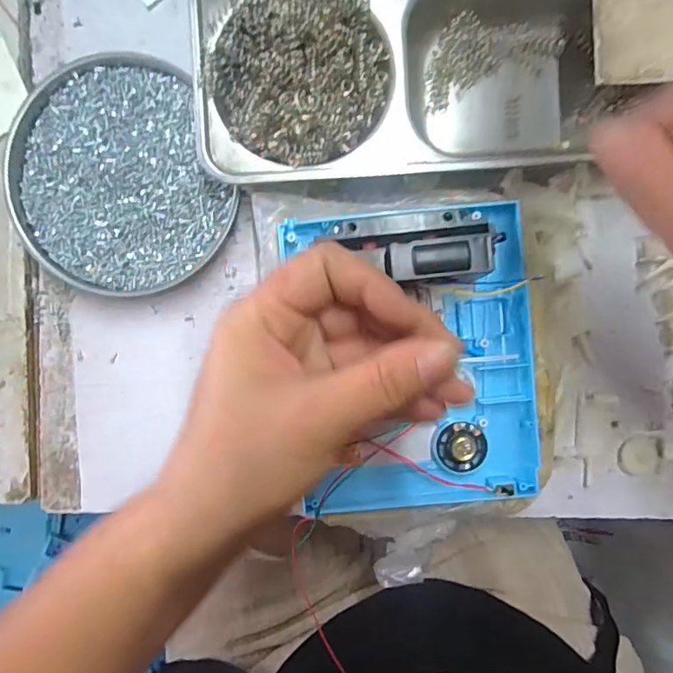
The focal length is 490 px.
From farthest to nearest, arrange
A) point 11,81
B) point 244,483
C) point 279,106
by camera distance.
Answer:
point 11,81
point 279,106
point 244,483

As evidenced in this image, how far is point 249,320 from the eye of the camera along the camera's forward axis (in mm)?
178

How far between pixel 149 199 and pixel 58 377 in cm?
12.9

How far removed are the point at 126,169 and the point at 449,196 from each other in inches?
7.69

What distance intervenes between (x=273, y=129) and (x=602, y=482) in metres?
0.293

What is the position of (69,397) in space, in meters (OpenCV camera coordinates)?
(-0.174, 0.040, 0.312)

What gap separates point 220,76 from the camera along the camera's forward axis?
0.902 ft

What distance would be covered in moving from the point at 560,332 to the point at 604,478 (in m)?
0.100

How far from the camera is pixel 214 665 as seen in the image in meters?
0.376

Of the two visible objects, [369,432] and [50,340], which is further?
[50,340]

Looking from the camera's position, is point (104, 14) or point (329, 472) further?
point (104, 14)

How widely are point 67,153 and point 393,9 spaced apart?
20.5 centimetres

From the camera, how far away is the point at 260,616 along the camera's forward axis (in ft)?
1.207

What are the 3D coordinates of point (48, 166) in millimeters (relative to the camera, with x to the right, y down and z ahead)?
(-175, -102, 300)

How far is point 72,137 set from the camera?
0.298 m

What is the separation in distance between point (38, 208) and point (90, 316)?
0.070 metres

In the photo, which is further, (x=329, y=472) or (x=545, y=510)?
(x=545, y=510)

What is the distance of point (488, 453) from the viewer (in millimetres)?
281

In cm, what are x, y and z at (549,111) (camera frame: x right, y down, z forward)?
(13.0, -13.6, 31.3)

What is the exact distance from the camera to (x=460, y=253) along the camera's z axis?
24.5 centimetres

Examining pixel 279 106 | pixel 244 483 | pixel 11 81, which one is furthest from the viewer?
pixel 11 81

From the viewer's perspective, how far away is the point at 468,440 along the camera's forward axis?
27.7 cm

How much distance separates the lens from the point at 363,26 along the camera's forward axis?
278mm
